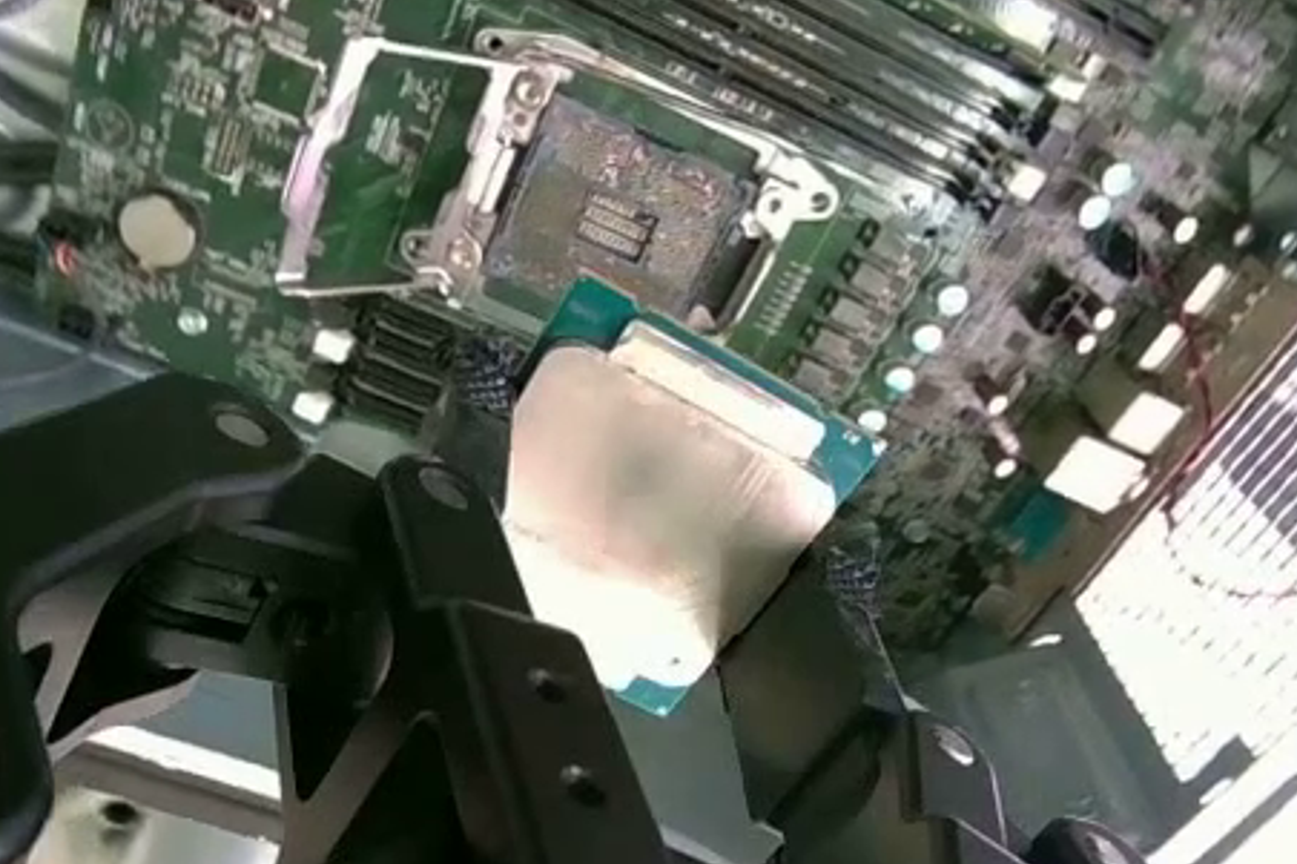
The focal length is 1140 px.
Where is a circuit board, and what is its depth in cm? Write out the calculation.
Pixel: (913, 150)
Edge pixels: (41, 274), (1200, 274)
Size in the image = 1200 - 41 = 1159 px
Physical size: about 31.8 cm
Depth = focal length * physical size / size in the image = 1140 * 31.8 / 1159 = 31.3 cm
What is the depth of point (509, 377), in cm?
14.1
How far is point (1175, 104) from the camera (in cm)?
28.7
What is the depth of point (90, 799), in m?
0.423
